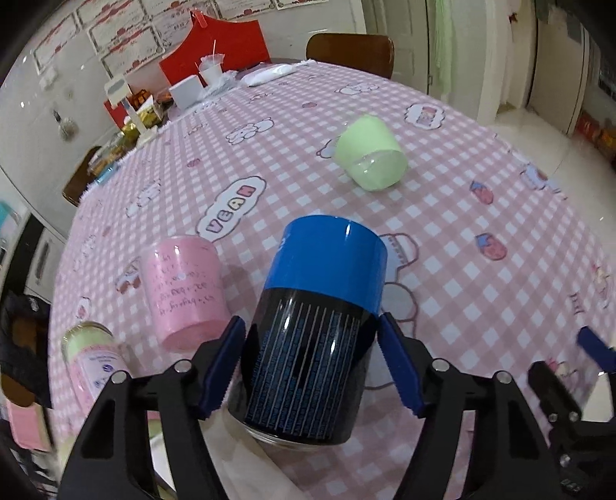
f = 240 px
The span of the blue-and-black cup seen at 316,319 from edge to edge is 0.056 m.
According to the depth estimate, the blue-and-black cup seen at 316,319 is 0.095 m from the camera.
